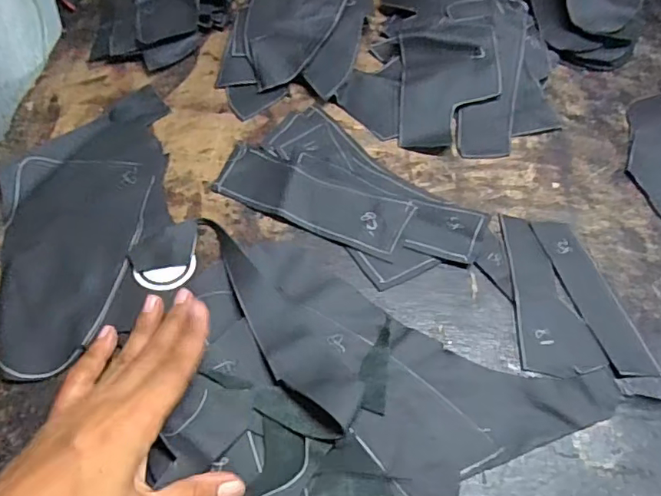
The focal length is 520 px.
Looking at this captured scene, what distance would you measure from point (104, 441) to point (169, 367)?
0.051m

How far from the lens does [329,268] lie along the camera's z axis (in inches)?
13.98

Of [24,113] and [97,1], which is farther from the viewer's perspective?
[97,1]

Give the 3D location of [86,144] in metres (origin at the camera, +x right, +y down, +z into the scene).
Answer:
(-0.189, -0.080, 0.399)

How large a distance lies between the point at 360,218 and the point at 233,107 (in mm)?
152

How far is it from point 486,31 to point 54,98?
0.363 meters

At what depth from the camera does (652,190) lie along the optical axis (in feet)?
1.332

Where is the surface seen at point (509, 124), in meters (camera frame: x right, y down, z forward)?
(0.145, -0.100, 0.430)

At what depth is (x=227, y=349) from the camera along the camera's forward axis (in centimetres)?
31.4

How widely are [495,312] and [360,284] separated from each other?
0.296ft

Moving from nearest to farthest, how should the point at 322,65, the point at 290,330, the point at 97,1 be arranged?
the point at 290,330 → the point at 322,65 → the point at 97,1

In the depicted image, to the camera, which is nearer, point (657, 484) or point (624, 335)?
point (657, 484)

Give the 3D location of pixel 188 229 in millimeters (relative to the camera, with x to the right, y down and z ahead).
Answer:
(-100, -13, 366)

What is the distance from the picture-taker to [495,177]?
0.409 m

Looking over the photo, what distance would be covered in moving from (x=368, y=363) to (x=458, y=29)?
0.966 feet

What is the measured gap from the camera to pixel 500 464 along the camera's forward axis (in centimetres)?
29.6

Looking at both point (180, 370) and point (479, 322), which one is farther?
point (479, 322)

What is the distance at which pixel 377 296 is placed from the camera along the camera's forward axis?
1.143 ft

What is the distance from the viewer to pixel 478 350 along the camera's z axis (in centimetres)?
33.3

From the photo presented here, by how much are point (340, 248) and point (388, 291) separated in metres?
0.045

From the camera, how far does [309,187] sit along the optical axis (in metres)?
0.380

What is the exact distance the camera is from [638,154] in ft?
1.380

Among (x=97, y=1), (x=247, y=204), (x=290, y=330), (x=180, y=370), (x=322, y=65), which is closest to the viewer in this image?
(x=180, y=370)
